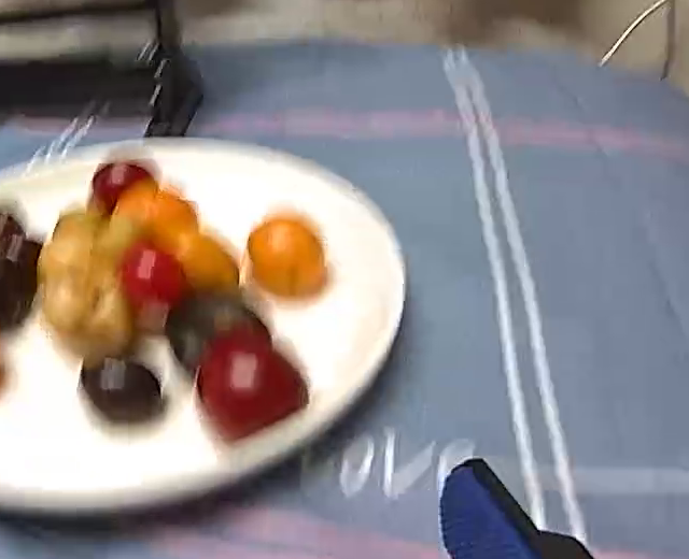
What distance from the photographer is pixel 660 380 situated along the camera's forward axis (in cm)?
26.0

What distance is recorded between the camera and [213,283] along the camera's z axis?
11.09 inches

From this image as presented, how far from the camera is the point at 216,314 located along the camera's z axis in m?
0.256

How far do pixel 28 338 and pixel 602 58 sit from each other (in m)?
1.063

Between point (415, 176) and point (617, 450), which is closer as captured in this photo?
point (617, 450)

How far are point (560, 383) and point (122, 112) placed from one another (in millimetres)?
420

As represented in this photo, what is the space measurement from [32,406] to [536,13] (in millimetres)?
1039

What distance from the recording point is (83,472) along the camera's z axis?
217 mm

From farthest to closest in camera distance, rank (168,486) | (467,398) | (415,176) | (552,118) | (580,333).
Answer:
(552,118) → (415,176) → (580,333) → (467,398) → (168,486)

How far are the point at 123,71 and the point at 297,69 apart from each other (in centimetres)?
16.2

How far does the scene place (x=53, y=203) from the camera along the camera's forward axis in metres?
0.355

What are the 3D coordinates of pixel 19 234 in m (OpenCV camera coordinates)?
(-0.161, -0.023, 0.302)

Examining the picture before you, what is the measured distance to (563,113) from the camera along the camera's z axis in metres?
0.475

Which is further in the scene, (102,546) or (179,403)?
(179,403)

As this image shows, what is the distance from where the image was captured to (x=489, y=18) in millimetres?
1048

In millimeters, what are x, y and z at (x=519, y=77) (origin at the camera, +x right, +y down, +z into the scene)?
(156, -168, 536)

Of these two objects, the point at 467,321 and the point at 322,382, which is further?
the point at 467,321

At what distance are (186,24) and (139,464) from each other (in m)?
1.044

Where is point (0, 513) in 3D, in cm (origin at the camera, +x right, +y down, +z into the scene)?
(-11.8, 8.5, 20.2)

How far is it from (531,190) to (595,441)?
7.28 inches

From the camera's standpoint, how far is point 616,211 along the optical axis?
1.204 feet

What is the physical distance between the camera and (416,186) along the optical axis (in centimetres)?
38.8

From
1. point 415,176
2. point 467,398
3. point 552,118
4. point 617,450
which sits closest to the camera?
point 617,450
